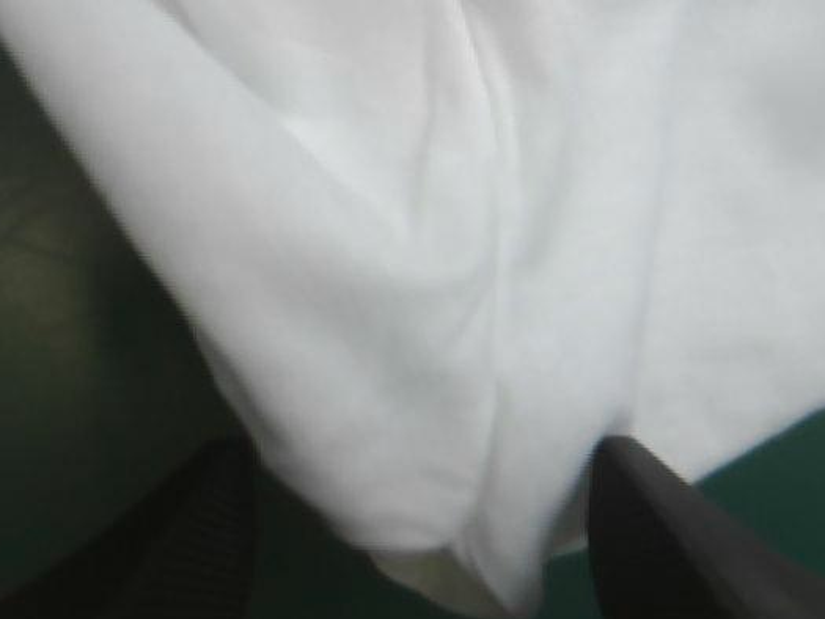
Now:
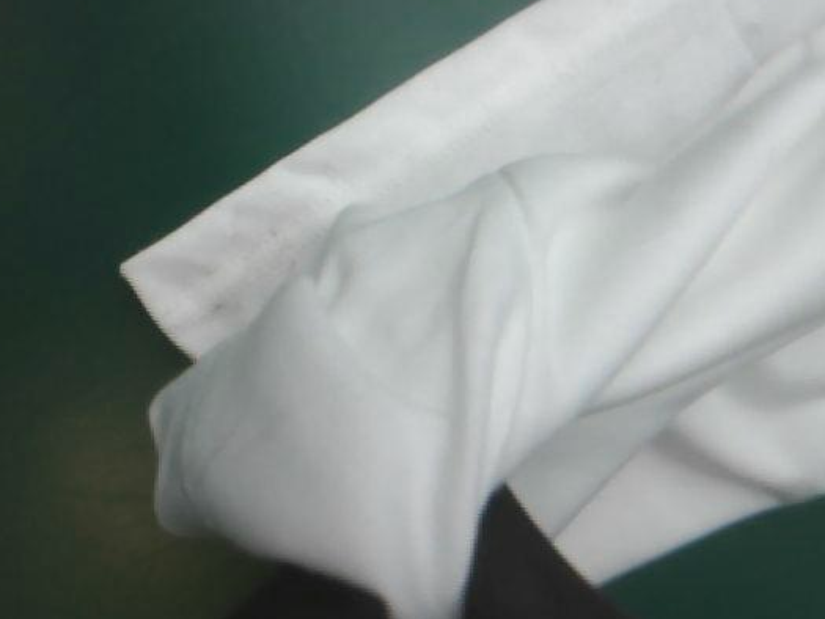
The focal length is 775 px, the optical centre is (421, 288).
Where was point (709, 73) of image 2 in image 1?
out of view
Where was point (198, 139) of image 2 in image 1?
out of view
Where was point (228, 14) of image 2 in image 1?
out of view
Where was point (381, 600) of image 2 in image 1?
on the gripper
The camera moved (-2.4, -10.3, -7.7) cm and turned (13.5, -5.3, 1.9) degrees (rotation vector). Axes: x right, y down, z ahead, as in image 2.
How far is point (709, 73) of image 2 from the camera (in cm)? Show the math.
Same point in image 1: out of view, so can't triangulate
Depth ≈ 19.8 cm
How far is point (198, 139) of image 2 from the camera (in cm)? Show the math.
Same point in image 1: out of view, so can't triangulate
Depth ≈ 19.6 cm
